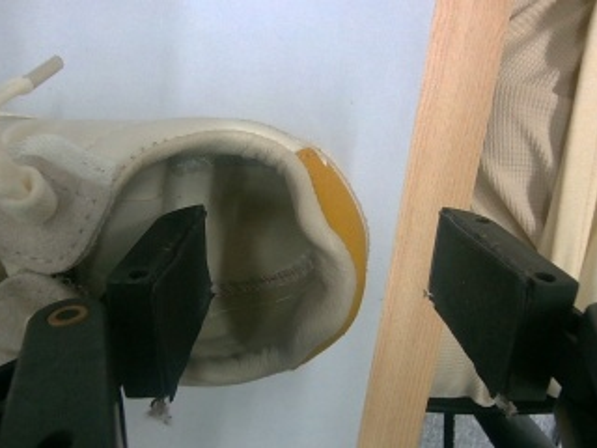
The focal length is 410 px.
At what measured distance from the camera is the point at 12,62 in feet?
0.399

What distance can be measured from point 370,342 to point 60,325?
126 mm

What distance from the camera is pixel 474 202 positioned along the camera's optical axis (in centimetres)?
24.3

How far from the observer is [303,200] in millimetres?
83

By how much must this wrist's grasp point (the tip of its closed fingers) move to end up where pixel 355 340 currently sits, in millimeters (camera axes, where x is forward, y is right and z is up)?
(48, 17, -39)

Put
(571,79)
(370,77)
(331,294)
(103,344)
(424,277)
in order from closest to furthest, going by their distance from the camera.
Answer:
1. (103,344)
2. (331,294)
3. (370,77)
4. (424,277)
5. (571,79)

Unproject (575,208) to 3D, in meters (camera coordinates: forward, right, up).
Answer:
(0.220, 0.148, 0.008)

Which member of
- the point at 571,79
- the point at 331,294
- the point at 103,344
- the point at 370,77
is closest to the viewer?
the point at 103,344

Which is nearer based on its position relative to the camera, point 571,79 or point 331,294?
point 331,294

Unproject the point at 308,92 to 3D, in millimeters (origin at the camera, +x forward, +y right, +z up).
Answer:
(140, 3, 45)

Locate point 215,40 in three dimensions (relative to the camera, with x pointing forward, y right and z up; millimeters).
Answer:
(131, -27, 60)

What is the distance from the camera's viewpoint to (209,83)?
13.3cm

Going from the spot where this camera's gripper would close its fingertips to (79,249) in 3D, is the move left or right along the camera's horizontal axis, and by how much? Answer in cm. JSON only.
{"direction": "left", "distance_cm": 4.5}

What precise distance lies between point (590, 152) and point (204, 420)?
0.228m

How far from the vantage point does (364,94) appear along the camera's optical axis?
0.144 m

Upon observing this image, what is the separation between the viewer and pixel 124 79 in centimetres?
12.8

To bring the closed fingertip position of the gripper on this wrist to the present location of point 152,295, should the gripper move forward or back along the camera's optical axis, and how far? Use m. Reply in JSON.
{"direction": "back", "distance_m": 0.049}

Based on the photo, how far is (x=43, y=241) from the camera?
0.070 meters

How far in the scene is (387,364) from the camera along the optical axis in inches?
7.35

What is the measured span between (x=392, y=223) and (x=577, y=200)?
13.1cm

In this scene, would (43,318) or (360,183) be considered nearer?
(43,318)

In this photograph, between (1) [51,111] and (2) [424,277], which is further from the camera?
(2) [424,277]

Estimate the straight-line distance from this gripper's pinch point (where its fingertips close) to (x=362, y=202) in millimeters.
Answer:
44

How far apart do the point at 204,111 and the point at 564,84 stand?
0.196 meters

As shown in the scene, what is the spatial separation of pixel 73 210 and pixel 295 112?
88 millimetres

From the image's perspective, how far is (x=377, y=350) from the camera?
0.606 feet

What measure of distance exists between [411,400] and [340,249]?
0.142 meters
